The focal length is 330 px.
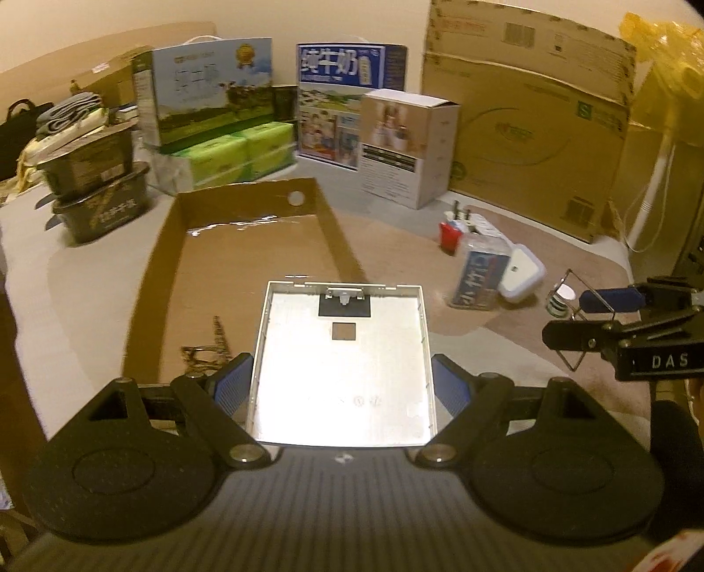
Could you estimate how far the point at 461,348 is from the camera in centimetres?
31.5

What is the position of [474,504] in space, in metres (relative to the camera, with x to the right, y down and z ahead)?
(0.022, 0.039, 0.043)

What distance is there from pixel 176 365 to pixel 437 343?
0.260 metres

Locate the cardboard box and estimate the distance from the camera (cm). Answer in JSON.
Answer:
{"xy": [247, 250], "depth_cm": 43.0}

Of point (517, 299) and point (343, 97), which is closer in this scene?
point (517, 299)

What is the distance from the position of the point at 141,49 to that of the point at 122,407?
1.679 metres

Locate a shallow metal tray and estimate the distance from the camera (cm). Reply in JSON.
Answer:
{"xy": [343, 365], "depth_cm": 15.6}

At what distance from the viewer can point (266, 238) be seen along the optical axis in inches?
17.95

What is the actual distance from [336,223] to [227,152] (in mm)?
302

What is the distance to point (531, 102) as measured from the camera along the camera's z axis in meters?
0.435

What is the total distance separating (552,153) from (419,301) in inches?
19.29

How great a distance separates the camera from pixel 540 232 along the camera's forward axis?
1.681 ft

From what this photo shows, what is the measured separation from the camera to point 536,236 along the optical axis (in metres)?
0.502

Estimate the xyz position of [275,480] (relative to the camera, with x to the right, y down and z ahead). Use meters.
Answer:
(-0.012, 0.037, 0.051)

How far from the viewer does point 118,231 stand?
0.474m

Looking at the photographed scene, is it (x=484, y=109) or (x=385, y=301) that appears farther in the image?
(x=484, y=109)

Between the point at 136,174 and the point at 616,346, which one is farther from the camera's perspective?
the point at 136,174

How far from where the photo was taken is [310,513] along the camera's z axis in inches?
1.68

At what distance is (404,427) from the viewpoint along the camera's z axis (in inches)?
5.35
